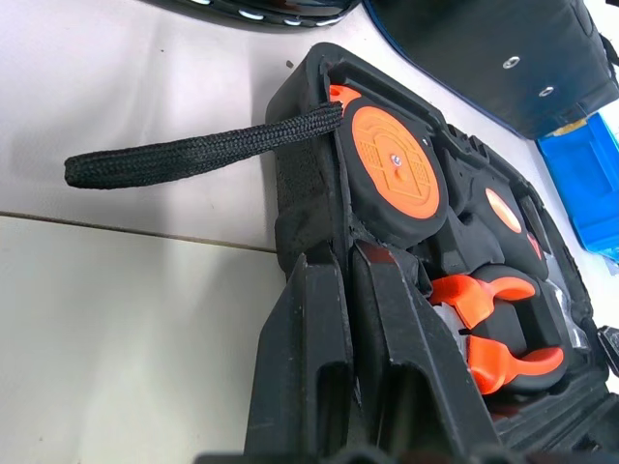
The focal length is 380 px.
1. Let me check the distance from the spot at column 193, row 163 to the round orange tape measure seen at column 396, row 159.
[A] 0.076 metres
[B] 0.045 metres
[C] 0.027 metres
A
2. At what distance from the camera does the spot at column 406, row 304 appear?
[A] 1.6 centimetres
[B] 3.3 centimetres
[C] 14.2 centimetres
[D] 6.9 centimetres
D
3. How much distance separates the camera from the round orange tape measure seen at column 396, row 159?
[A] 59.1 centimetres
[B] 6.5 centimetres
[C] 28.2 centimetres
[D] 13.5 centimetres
D
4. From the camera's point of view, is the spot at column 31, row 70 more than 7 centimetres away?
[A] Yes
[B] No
A
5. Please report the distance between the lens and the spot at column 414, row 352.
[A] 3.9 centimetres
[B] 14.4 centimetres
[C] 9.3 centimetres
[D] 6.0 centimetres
D
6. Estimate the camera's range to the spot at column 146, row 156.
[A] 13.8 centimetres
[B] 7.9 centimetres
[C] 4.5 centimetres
B
